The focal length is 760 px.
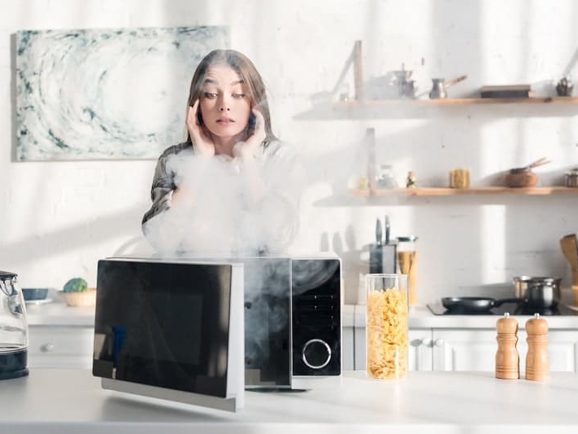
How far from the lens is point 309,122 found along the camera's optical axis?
3.58m

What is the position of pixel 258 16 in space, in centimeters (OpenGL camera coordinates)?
(-14, 93, -356)

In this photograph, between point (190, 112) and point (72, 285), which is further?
point (72, 285)

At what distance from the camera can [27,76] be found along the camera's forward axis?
12.1 ft

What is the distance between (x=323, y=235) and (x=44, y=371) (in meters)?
2.02

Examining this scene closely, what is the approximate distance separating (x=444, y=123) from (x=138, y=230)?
5.00ft

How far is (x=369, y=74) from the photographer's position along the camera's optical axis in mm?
3529

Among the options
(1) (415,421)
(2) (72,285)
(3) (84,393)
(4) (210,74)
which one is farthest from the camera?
(2) (72,285)

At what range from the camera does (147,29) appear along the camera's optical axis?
3.61 meters

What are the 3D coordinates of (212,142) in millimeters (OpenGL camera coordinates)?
(-207, 202, -2061)

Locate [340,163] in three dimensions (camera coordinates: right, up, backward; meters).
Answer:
(0.25, 0.26, -3.74)

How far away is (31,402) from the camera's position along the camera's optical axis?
139 cm

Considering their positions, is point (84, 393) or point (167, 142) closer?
point (84, 393)

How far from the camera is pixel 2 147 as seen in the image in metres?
3.72

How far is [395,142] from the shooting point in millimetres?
3552

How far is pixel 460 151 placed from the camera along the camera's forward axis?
354cm

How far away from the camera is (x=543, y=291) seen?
3.18 meters

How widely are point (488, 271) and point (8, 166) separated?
2.35 m

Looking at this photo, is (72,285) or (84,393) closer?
(84,393)

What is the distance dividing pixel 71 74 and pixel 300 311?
2.56 meters

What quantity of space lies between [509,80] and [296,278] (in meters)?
2.38

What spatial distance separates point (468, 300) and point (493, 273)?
0.43 m

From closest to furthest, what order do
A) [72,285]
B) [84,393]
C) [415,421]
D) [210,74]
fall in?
[415,421]
[84,393]
[210,74]
[72,285]
